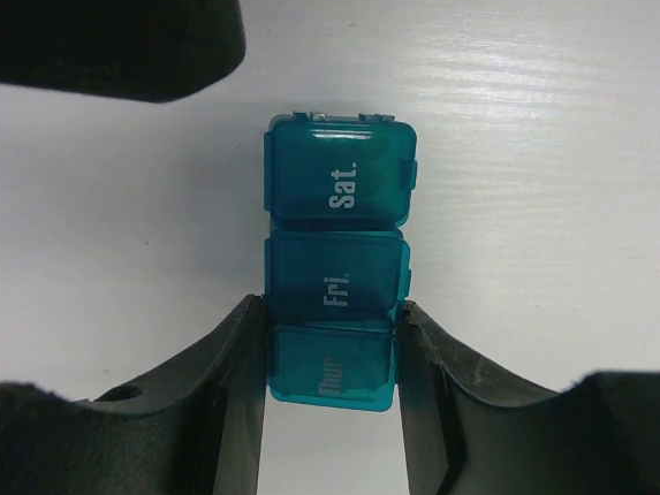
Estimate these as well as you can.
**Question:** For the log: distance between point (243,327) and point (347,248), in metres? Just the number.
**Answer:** 0.033

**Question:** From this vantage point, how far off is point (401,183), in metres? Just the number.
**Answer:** 0.119

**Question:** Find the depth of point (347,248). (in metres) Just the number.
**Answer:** 0.120

